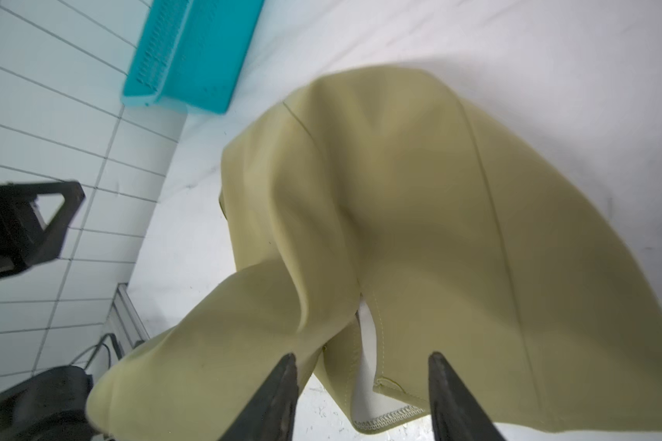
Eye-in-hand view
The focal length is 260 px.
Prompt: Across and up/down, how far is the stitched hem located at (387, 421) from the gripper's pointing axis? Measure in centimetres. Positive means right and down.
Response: [1.9, 14.1]

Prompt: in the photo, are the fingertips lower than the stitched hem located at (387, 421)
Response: no

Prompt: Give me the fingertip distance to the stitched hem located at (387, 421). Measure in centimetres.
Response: 15.3

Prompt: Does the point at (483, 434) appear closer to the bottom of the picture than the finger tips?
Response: yes

